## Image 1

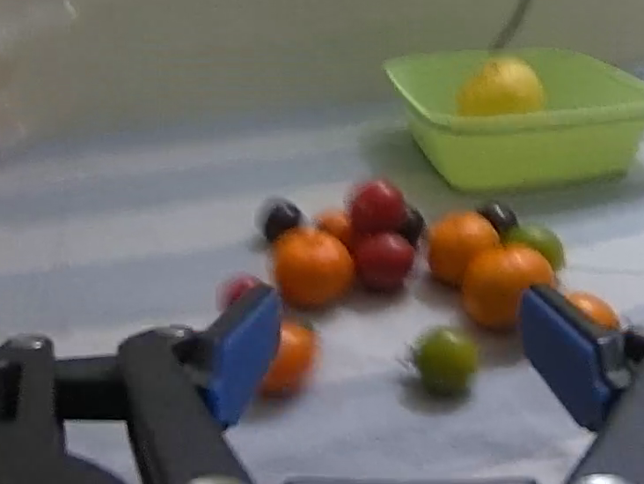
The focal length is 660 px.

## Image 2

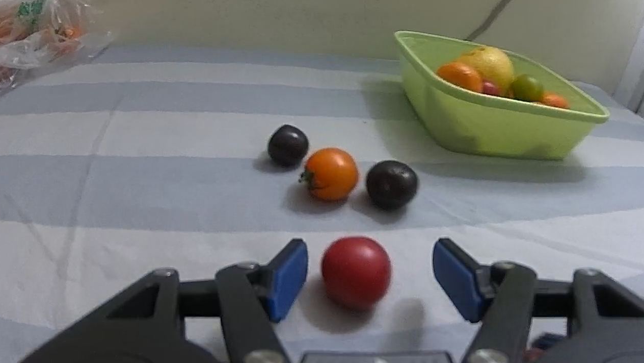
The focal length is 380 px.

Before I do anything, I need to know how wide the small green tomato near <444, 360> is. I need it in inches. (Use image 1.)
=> 1.0
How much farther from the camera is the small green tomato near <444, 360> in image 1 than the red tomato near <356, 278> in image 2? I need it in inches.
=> 4.0
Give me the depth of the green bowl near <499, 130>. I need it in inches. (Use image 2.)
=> 10.4
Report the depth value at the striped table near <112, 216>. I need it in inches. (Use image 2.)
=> 6.3
